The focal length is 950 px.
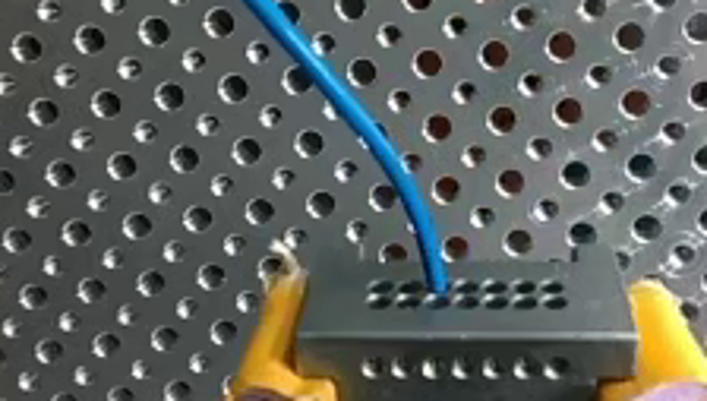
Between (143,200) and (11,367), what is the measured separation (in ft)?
0.26

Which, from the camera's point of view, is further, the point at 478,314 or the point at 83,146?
the point at 83,146

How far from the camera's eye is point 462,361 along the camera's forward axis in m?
0.12

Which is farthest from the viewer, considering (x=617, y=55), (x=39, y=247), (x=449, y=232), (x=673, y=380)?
(x=39, y=247)

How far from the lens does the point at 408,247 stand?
302mm

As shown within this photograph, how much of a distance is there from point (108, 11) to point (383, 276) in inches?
7.54

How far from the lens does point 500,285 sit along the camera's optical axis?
12.9cm

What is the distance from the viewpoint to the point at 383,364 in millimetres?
124

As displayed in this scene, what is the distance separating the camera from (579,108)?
284 mm

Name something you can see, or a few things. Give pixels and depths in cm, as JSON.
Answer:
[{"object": "dark perforated connector", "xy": [465, 317], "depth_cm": 12.3}]

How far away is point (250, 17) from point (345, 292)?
17.3 centimetres

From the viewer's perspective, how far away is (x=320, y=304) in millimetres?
128

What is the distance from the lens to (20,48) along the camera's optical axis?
304 mm

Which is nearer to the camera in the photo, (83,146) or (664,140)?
(664,140)

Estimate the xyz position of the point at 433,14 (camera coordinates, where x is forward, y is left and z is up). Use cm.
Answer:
(27.8, -2.4, 5.5)

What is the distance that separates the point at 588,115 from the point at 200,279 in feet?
0.45

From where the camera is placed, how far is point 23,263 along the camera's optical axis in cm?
32.5

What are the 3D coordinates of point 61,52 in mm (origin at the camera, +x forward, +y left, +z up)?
(300, 88, 45)
